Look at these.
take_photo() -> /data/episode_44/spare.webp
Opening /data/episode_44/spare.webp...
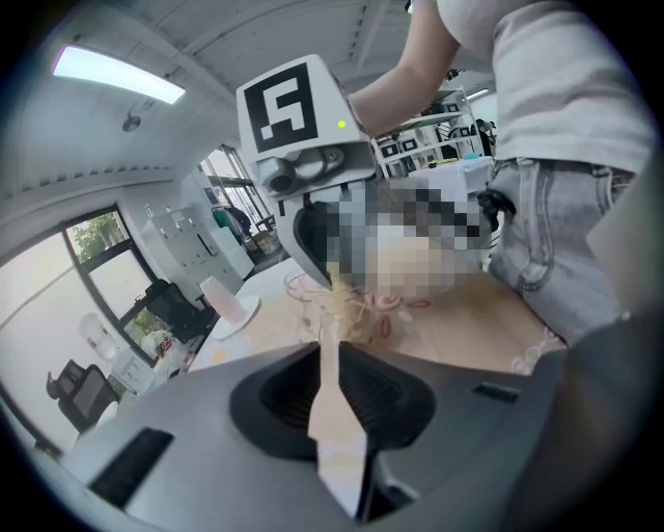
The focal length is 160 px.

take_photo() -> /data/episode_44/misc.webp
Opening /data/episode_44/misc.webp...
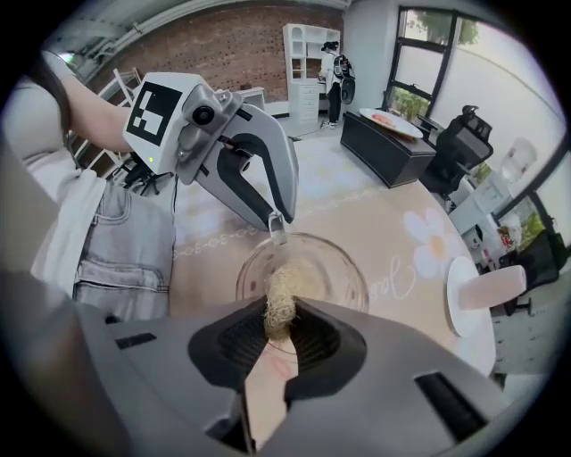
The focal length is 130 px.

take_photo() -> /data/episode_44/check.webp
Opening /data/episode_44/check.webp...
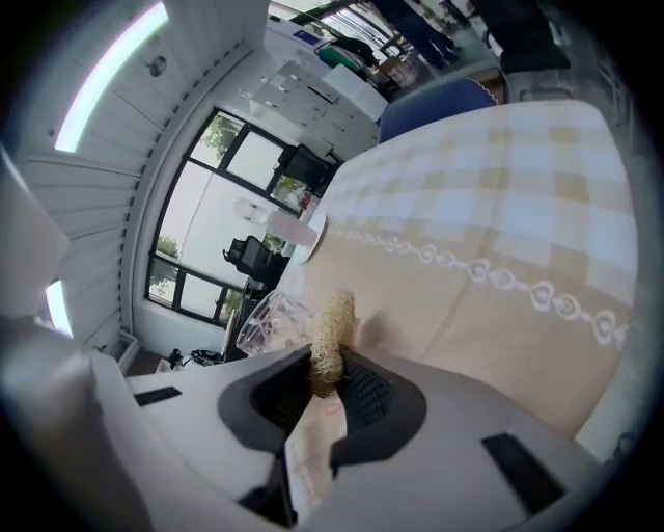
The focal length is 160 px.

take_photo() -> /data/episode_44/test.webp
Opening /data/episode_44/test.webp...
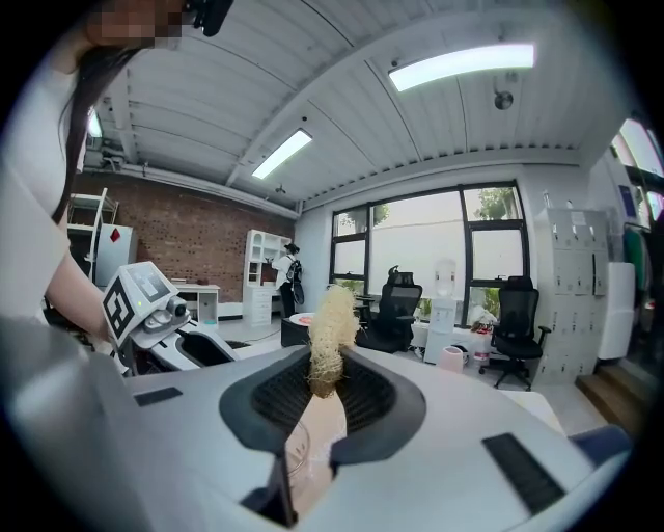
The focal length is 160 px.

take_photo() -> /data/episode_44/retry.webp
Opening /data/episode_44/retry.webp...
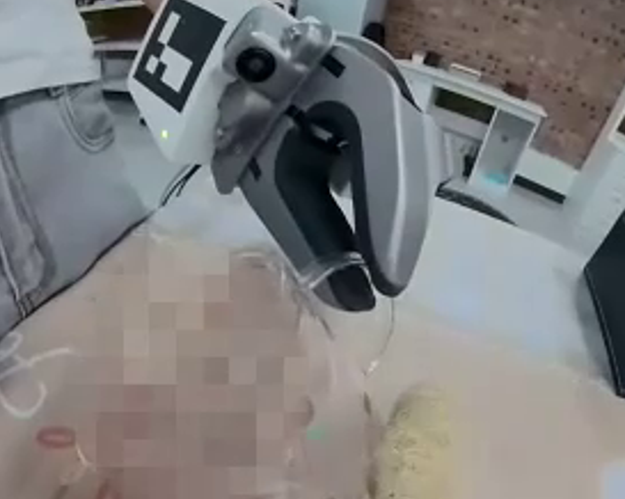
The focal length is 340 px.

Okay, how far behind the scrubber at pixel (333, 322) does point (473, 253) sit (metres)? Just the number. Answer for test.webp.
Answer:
1.6
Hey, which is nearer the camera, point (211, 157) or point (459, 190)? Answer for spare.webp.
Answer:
point (459, 190)
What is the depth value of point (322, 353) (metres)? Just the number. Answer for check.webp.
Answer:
0.1
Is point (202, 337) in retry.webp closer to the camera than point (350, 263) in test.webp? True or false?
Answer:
True
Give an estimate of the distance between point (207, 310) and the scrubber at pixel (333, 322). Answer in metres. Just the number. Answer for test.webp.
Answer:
3.2
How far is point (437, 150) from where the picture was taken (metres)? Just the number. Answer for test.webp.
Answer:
1.6
